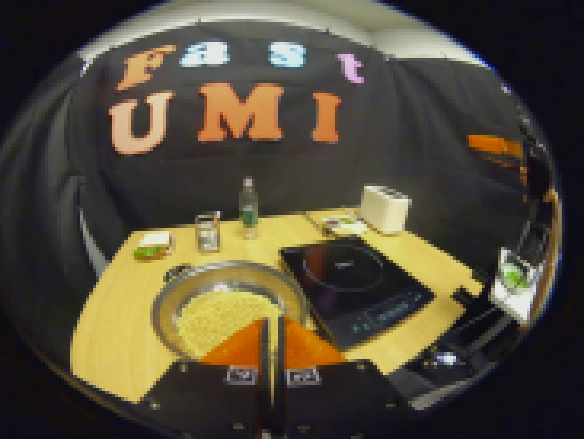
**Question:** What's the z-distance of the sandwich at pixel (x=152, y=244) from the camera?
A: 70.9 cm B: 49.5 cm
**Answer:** B

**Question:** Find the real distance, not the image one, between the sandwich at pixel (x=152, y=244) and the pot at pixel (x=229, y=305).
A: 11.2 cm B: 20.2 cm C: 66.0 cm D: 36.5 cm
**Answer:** D

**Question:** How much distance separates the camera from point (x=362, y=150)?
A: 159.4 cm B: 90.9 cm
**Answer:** B

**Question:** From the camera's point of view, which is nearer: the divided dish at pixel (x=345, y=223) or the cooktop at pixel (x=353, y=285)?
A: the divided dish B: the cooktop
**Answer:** B

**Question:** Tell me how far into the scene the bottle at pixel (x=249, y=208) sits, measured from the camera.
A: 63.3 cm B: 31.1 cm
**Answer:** A

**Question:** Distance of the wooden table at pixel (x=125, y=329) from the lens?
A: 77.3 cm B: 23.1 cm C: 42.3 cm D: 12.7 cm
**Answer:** B

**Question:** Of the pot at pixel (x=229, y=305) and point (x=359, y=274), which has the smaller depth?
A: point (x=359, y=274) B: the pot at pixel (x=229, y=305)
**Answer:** B

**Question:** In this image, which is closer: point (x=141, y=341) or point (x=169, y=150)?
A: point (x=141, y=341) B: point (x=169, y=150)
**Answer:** A

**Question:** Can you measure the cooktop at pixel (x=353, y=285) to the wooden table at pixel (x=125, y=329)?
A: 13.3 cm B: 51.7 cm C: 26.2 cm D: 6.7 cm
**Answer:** B

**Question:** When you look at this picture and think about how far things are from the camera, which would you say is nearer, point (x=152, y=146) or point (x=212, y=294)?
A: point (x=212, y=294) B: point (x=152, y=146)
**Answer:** A

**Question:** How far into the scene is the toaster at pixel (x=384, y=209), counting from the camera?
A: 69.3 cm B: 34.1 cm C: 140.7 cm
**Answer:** A

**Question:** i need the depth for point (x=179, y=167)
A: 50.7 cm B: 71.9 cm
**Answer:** B

